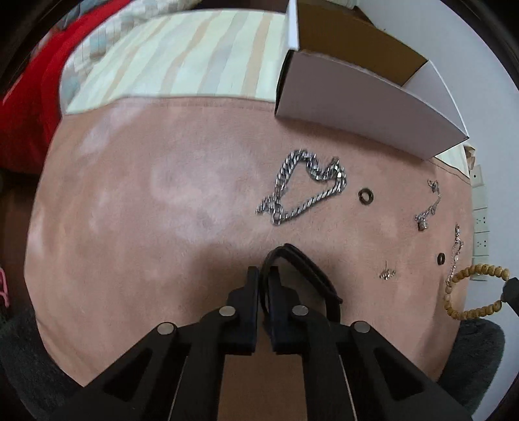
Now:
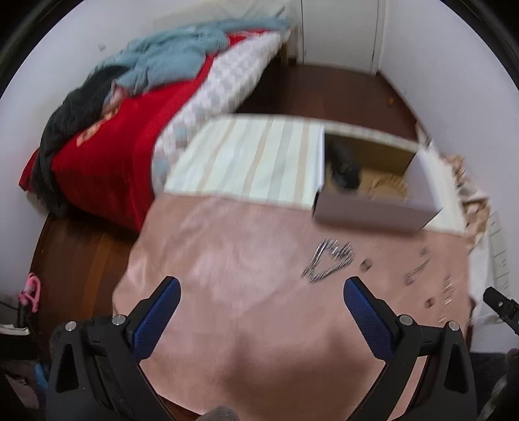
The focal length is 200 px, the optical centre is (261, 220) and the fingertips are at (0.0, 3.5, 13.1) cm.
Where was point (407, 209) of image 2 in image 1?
[432, 115]
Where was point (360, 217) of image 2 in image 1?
[357, 116]
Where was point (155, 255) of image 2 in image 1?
[50, 206]
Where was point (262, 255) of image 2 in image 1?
[189, 178]
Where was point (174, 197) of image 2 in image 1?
[74, 118]
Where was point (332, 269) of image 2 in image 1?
[311, 200]
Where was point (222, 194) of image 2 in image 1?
[133, 96]
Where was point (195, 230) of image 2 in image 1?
[91, 155]
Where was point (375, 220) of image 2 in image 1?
[379, 125]
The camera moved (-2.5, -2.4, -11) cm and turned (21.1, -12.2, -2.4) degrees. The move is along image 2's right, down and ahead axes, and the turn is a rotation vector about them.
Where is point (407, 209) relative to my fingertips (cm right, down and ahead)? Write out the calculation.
Match in image 1: (432, 115)
Lens distortion: too large to triangulate
Depth ≈ 20.0 cm
Right of the camera ≈ 18.3 cm
Down from the camera ≈ -1.3 cm
From the fingertips = (right, down, depth) − fingertips = (18.3, -1.3, 20.0) − (0.0, 3.5, 13.1) = (18.3, -4.8, 6.9) cm
Would closing now pinch that exact spot? no
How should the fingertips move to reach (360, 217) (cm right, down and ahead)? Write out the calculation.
Match in image 1: (357, 116)
Lens distortion: significant, but it mostly cancels in the depth
Without the rotation = (357, 116) rotated by (-21.1, 12.2, 2.4) degrees = (404, 195)
Parallax in x = 404 − 360 = 44 px
Pixels from centre = 404 − 261 = 143 px
Depth = (focal length × move right − pixels from centre × move ahead) / parallax = (200 × (-2.5) − 143 × (-11)) / 44 = (-500 − (-1573)) / 44 = 1073 / 44 = 24.4 cm
Right of the camera ≈ 13.3 cm
Down from the camera ≈ -0.4 cm
From the fingertips = (right, down, depth) − fingertips = (13.3, -0.4, 24.4) − (0.0, 3.5, 13.1) = (13.3, -3.9, 11.3) cm
Would closing now pinch that exact spot? no
